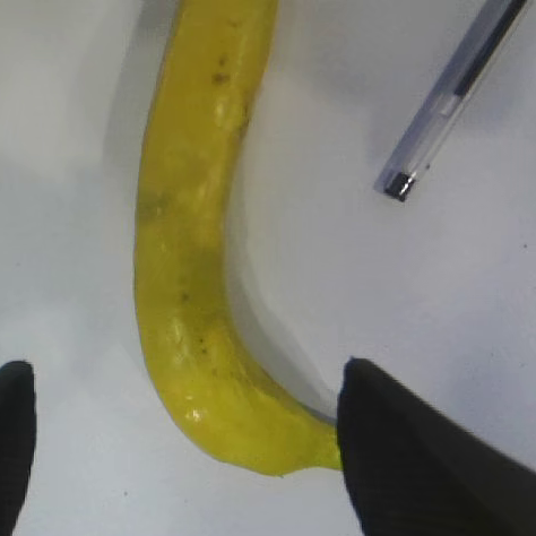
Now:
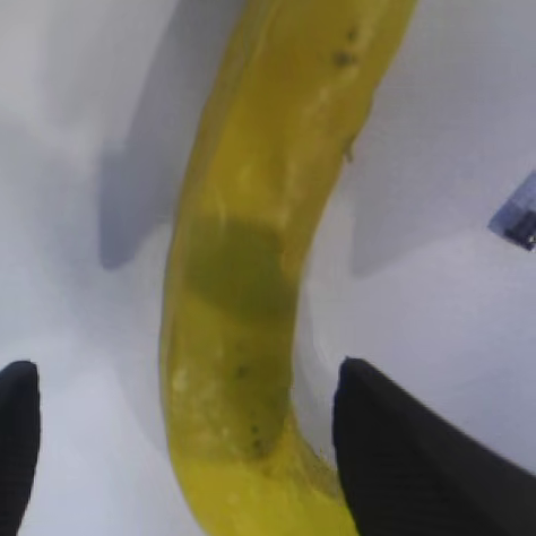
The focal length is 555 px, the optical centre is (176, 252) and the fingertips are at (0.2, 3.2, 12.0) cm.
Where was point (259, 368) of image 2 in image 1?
[198, 293]
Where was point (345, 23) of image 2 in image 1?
[217, 53]
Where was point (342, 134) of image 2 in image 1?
[229, 126]
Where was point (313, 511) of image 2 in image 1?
[257, 406]
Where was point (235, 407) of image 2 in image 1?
[184, 324]
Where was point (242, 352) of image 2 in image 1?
[184, 283]
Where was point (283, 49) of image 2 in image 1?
[180, 76]
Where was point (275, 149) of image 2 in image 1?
[185, 141]
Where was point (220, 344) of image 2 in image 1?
[168, 283]
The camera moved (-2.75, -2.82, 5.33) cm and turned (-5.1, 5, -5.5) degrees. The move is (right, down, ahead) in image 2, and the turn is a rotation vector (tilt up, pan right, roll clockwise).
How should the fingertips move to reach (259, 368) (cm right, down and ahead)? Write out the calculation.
In image 1: (198, 293)
Lens distortion: small
With the camera's turn undone = (198, 293) rotated by (5.1, -5, 5.5) degrees = (148, 243)
Parallax in y = 243 - 368 = -125 px
Pixels from centre = 243 - 252 = -9 px
Depth = (focal length * move down - pixels from centre * move ahead) / parallax = (555 * (-2.82) - (-9) * 5.33) / (-125) = (-1565.1 - (-47.97)) / (-125) = -1517.13 / (-125) = 12.1 cm
Right of the camera = (x - centre x) * depth / focal length = (259 - 176) * 12.1 / 555 = 1.8 cm
Down from the camera = (y - centre y) * depth / focal length = (368 - 252) * 12.1 / 555 = 2.5 cm
Offset = (right, down, depth) - fingertips = (1.8, 2.5, 12.1) - (0.2, 3.2, 12.0) = (1.6, -0.7, 0.1) cm
If I closed now, would that point be between the fingertips? yes
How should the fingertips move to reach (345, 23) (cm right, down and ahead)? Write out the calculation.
In image 1: (217, 53)
Lens distortion: small
With the camera's turn undone = (217, 53) rotated by (5.1, -5, 5.5) degrees = (191, -1)
Parallax in x = 191 - 345 = -154 px
Pixels from centre = 191 - 176 = 15 px
Depth = (focal length * move right - pixels from centre * move ahead) / parallax = (555 * (-2.75) - 15 * 5.33) / (-154) = (-1526.25 - 79.95) / (-154) = -1606.2 / (-154) = 10.4 cm
Right of the camera = (x - centre x) * depth / focal length = (345 - 176) * 10.4 / 555 = 3.2 cm
Down from the camera = (y - centre y) * depth / focal length = (23 - 252) * 10.4 / 555 = -4.3 cm
Offset = (right, down, depth) - fingertips = (3.2, -4.3, 10.4) - (0.2, 3.2, 12.0) = (3.0, -7.5, -1.6) cm
If I closed now, would that point be between the fingertips? no
